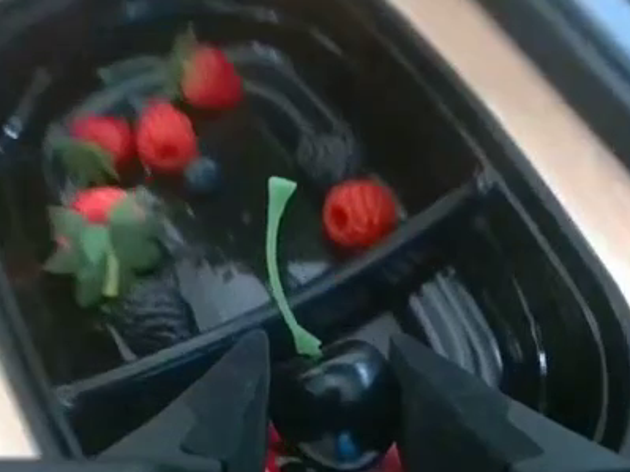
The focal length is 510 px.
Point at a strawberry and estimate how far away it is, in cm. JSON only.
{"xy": [166, 136], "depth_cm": 19.2}
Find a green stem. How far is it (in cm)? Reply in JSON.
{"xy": [300, 333], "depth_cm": 15.1}
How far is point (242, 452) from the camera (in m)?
0.06
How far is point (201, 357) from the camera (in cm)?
14.7
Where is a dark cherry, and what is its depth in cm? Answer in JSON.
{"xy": [335, 401], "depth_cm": 9.7}
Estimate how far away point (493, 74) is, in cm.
22.5
